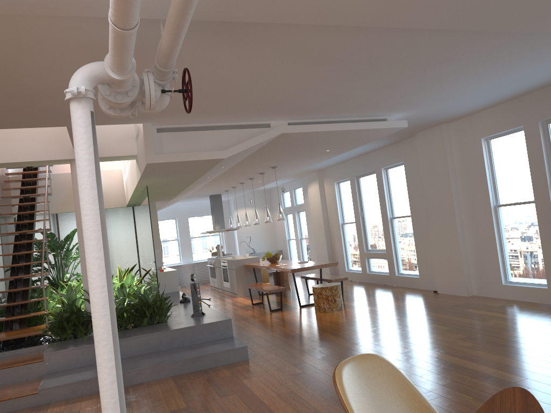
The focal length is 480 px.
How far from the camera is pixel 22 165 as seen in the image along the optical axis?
6.02m

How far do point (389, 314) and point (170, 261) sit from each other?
378 inches

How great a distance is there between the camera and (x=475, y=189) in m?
7.12

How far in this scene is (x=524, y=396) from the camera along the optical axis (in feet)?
6.95

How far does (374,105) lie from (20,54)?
3857 millimetres

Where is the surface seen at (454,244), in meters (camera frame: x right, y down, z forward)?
(2.81, 0.60, 7.50)

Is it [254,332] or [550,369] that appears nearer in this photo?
[550,369]

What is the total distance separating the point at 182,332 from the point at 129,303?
39.2 inches

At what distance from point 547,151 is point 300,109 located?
10.5 feet

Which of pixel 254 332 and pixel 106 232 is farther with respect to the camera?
pixel 254 332

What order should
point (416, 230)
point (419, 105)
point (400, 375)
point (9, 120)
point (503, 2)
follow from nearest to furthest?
point (400, 375)
point (503, 2)
point (9, 120)
point (419, 105)
point (416, 230)

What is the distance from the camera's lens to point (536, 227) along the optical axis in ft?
20.6

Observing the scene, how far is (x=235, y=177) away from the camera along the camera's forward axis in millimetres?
9622

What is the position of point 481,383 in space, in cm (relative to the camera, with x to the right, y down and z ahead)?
(160, 138, 371)

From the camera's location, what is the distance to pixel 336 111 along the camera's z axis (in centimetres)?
572

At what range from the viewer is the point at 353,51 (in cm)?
378

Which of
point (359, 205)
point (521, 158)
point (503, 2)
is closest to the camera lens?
point (503, 2)

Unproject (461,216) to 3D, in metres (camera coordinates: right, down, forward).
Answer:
(2.90, 0.16, 7.45)

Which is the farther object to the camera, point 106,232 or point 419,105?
point 419,105

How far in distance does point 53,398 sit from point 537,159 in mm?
6179

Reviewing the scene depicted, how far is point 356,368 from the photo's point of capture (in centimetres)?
222

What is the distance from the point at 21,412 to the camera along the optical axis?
4.39 m

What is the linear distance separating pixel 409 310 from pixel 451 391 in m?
3.28
